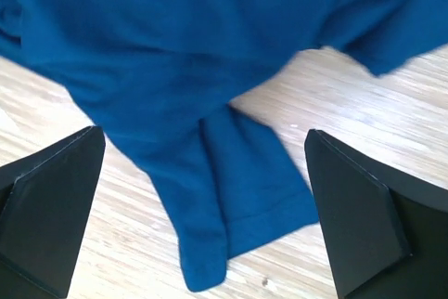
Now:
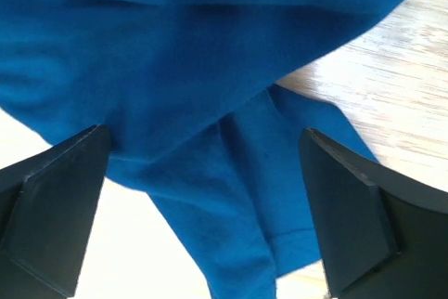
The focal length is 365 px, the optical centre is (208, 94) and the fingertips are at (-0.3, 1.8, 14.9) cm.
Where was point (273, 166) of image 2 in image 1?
[230, 164]
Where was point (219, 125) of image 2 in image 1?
[198, 125]
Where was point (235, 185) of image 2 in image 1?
[205, 172]
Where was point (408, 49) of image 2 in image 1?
[315, 98]
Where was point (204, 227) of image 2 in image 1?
[181, 198]
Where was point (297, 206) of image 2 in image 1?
[244, 197]
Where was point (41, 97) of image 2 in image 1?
[99, 98]
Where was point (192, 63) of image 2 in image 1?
[187, 86]
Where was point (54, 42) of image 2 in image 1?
[115, 65]
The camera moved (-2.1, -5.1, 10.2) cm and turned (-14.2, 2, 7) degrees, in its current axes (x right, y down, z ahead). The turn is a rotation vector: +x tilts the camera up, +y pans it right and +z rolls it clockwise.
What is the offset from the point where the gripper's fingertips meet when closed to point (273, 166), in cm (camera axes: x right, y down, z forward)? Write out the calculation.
Match in image 1: (230, 164)
Lens distortion: small
Corrected for the turn = (230, 164) rotated by (14.2, -2, -7) degrees = (220, 70)
Parallax in y = 70 - 166 = -96 px
Pixels from centre = 70 - 94 = -24 px
Depth = (focal length * move down - pixels from centre * move ahead) / parallax = (365 * (-5.1) - (-24) * 10.2) / (-96) = (-1861.5 - (-244.8)) / (-96) = -1616.7 / (-96) = 16.8 cm
Right of the camera = (x - centre x) * depth / focal length = (273 - 208) * 16.8 / 365 = 3.0 cm
Down from the camera = (y - centre y) * depth / focal length = (166 - 94) * 16.8 / 365 = 3.3 cm
From the fingertips = (right, down, depth) - fingertips = (3.0, 3.3, 16.8) - (-0.3, 1.8, 14.9) = (3.3, 1.5, 1.9) cm
Is that point where the fingertips would close? no
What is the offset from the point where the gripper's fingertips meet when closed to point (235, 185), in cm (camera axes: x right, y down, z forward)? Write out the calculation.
Match in image 1: (205, 172)
Lens distortion: small
Corrected for the turn = (205, 172) rotated by (14.2, -2, -7) degrees = (196, 81)
Parallax in y = 81 - 185 = -104 px
Pixels from centre = 81 - 94 = -13 px
Depth = (focal length * move down - pixels from centre * move ahead) / parallax = (365 * (-5.1) - (-13) * 10.2) / (-104) = (-1861.5 - (-132.6)) / (-104) = -1728.9 / (-104) = 16.6 cm
Right of the camera = (x - centre x) * depth / focal length = (235 - 208) * 16.6 / 365 = 1.2 cm
Down from the camera = (y - centre y) * depth / focal length = (185 - 94) * 16.6 / 365 = 4.1 cm
From the fingertips = (right, down, depth) - fingertips = (1.2, 4.1, 16.6) - (-0.3, 1.8, 14.9) = (1.5, 2.3, 1.7) cm
Is that point where the fingertips would close? no
